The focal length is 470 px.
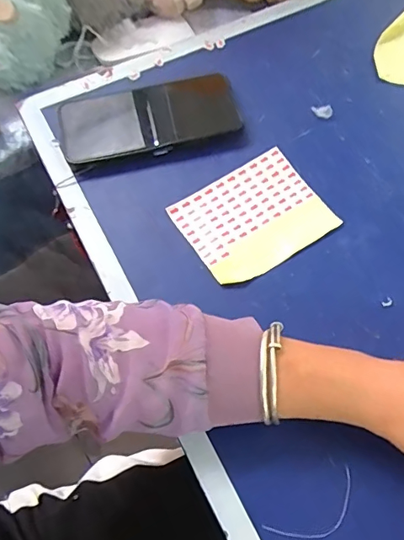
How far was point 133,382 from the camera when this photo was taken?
295 millimetres

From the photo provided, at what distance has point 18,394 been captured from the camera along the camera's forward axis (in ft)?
0.94

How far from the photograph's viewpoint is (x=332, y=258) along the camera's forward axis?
391 millimetres

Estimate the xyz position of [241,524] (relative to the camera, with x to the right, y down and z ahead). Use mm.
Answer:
(27, 173, 304)

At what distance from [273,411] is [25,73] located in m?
0.43

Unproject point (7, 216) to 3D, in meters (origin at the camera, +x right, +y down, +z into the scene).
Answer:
(-0.206, -0.054, 0.540)

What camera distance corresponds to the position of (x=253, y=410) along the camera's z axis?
29.9 cm

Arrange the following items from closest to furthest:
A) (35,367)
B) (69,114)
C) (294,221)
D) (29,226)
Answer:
(35,367) → (294,221) → (69,114) → (29,226)

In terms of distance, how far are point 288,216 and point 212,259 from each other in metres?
0.08

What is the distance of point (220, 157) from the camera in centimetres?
44.6

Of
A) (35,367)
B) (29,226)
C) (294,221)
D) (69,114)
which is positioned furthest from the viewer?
(29,226)

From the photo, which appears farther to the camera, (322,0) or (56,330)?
(322,0)

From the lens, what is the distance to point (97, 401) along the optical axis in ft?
0.99

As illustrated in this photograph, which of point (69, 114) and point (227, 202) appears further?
point (69, 114)

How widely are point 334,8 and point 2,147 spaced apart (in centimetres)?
38.1

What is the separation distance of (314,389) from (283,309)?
0.11 m

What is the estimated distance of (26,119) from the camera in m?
0.49

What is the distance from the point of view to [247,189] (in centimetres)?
43.2

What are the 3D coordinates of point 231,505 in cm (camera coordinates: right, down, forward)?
(2.1, 16.2, 30.9)

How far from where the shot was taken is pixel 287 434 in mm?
325

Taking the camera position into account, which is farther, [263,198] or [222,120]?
[222,120]

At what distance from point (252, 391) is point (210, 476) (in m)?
0.07

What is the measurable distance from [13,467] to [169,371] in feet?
1.86
